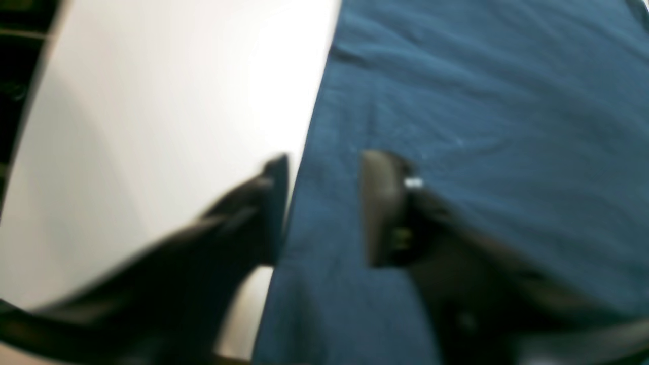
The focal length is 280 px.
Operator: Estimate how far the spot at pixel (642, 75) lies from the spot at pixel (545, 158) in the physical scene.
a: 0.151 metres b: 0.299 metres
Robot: a
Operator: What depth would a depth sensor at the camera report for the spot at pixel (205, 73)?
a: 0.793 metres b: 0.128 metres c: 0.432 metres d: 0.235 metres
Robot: d
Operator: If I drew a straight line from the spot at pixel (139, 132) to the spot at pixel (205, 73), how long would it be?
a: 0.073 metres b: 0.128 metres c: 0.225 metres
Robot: a
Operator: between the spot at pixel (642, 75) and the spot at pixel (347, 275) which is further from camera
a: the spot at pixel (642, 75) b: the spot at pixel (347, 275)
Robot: a
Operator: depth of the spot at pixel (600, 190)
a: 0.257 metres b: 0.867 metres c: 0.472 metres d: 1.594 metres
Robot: a
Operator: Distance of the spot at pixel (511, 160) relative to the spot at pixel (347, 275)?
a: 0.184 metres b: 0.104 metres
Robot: a
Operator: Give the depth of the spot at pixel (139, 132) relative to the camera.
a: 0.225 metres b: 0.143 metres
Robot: a
